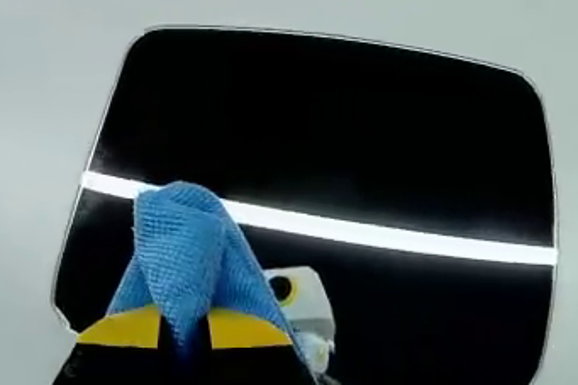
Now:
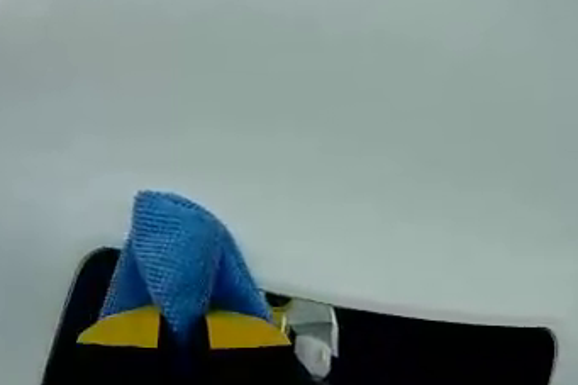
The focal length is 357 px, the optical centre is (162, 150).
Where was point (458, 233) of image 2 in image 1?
[420, 12]
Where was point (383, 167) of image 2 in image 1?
out of view
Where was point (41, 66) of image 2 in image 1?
out of view
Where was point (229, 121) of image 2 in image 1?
out of view
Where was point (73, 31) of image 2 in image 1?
out of view
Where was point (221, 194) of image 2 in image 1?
out of view
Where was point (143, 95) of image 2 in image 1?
out of view
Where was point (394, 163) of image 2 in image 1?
out of view
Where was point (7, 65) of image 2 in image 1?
out of view
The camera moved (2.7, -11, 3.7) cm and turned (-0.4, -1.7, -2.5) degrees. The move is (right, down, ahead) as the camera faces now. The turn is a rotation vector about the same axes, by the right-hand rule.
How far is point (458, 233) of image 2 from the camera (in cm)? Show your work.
Match in image 1: (420, 12)
Lens distortion: too large to triangulate
Depth ≈ 11.3 cm
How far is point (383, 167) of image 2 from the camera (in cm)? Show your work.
Match in image 1: out of view, so can't triangulate
Depth ≈ 13.6 cm
